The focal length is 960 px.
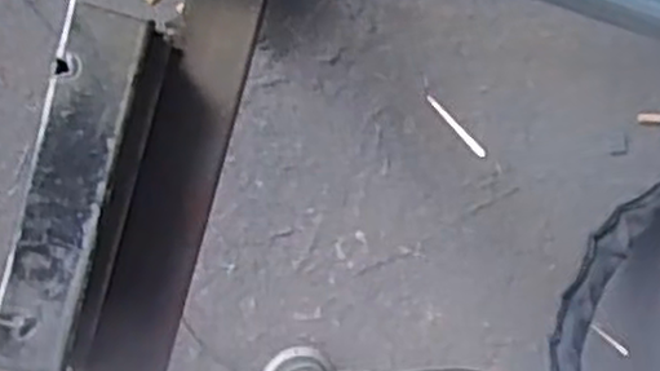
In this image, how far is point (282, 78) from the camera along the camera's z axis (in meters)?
1.06

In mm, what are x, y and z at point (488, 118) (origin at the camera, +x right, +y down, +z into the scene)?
(184, -78, 1124)

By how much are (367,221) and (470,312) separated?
167 mm

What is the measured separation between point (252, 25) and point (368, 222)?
86.2 centimetres

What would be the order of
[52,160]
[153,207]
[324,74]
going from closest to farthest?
[52,160] → [153,207] → [324,74]

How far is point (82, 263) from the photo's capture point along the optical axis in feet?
0.68

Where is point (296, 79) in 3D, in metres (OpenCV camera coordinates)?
(-0.038, -0.118, 1.071)

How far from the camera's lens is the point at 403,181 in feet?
3.63

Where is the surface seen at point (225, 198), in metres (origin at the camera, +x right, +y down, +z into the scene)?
(-0.118, 0.015, 1.074)

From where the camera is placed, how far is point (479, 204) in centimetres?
113.1

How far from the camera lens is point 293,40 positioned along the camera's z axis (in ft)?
3.49

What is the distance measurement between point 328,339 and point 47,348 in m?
0.90

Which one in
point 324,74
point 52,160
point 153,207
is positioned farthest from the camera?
point 324,74

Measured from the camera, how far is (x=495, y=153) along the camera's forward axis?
3.742 ft

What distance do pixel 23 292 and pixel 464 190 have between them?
948 mm

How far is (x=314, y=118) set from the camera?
1.08 meters

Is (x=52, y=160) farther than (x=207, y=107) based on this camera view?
No

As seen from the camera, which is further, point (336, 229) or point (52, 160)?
point (336, 229)

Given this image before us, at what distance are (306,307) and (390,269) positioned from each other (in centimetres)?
10.5

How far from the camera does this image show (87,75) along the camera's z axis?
0.21 m

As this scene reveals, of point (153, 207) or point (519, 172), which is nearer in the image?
point (153, 207)

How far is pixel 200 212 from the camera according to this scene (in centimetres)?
23.8
